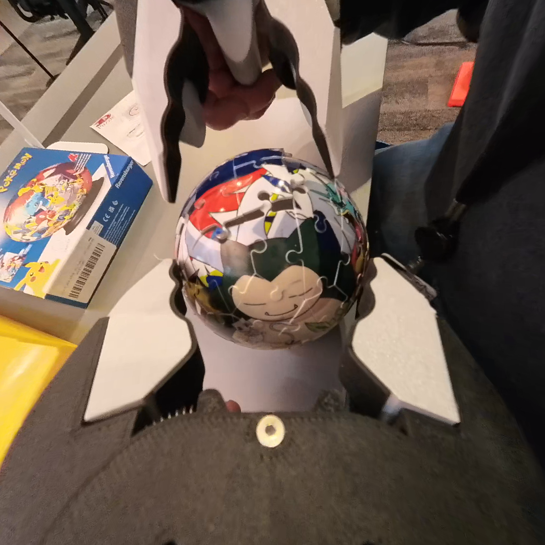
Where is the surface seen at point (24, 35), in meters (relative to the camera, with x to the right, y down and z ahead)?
(-3.585, -3.425, 3.306)

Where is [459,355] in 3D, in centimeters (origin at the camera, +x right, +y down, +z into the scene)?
(5.6, 2.5, 6.9)

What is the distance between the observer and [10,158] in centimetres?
46.3

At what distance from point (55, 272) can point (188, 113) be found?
221mm

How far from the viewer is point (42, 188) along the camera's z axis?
293mm

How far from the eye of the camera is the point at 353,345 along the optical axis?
72 mm

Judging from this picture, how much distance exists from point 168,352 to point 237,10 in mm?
181

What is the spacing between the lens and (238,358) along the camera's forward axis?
212 millimetres

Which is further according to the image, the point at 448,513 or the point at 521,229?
the point at 521,229

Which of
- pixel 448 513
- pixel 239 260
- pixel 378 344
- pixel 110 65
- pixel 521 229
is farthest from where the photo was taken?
pixel 110 65

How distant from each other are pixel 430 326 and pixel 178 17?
18.1cm

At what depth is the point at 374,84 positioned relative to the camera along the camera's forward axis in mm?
307

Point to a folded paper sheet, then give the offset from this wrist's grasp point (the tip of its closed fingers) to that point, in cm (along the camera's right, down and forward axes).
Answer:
(123,127), offset (-26.5, -24.9, 26.5)

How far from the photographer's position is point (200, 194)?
0.116 metres

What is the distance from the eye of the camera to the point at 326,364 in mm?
193

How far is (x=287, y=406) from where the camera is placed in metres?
0.188

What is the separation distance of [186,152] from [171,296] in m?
0.327

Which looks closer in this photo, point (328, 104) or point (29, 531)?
point (29, 531)

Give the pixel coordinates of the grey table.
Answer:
(123, 76)
